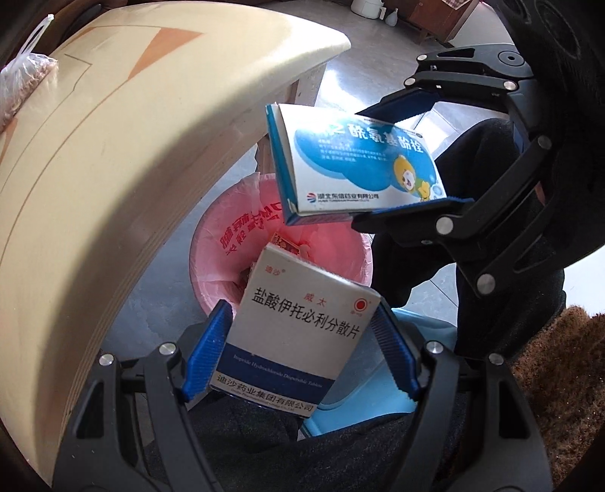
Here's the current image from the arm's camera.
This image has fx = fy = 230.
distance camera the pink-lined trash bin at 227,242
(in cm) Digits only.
39.7
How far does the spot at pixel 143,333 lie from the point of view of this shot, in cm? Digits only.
47.6
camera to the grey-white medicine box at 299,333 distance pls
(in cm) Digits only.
10.2
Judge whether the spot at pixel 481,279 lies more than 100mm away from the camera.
No.
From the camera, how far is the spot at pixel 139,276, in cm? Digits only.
19.2
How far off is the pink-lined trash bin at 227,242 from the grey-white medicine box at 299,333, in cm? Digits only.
32.7
